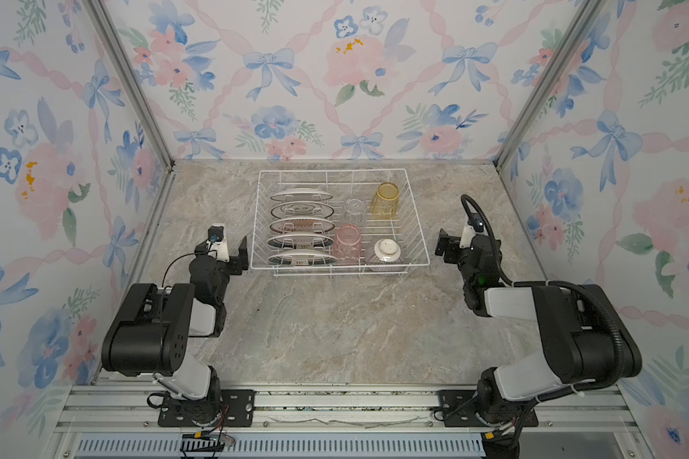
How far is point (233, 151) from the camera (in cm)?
123.1
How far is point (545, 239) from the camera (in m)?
1.038
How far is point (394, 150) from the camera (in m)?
1.231
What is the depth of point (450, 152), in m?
1.248
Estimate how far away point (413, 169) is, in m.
1.217
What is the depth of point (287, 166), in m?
1.218
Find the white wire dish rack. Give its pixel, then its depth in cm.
(345, 222), 99.1 cm
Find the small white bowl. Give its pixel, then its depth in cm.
(386, 250), 92.2 cm
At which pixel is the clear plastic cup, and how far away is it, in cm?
(354, 208), 96.6 cm
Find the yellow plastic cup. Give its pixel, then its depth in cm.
(384, 206), 100.5 cm
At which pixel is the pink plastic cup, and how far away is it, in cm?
(347, 246), 90.0 cm
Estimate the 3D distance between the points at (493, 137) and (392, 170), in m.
0.360
